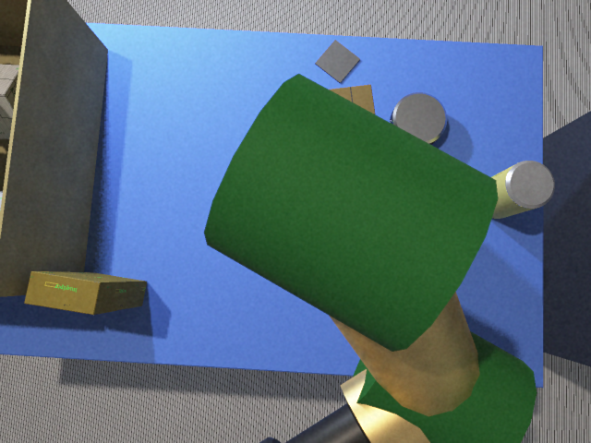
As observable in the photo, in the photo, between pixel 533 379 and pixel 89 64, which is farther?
pixel 89 64

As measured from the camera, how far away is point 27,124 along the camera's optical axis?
0.579 m

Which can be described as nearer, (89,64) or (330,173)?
(330,173)

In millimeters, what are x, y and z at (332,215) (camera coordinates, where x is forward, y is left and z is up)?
(205, -16, 3)

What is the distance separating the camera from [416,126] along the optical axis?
0.741 metres

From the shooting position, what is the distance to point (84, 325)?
2.444 ft

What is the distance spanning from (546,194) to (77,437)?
5.275ft

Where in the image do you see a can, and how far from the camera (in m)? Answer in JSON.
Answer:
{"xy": [523, 188], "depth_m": 0.640}

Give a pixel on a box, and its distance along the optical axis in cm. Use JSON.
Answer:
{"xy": [84, 292], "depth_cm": 57.4}

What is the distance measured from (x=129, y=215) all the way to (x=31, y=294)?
22.0 cm

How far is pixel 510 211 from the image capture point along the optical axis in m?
0.684

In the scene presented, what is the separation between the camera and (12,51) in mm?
795

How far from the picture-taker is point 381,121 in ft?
0.772

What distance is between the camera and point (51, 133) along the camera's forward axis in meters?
0.635

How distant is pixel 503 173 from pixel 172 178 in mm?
500

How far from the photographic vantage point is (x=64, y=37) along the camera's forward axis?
0.654 meters

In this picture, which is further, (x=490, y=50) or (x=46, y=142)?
(x=490, y=50)

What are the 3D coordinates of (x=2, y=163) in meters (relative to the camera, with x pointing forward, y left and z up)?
(0.773, 0.474, 0.093)

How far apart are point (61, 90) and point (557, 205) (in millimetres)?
1136

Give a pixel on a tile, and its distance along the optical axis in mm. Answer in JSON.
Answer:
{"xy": [337, 61], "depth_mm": 787}
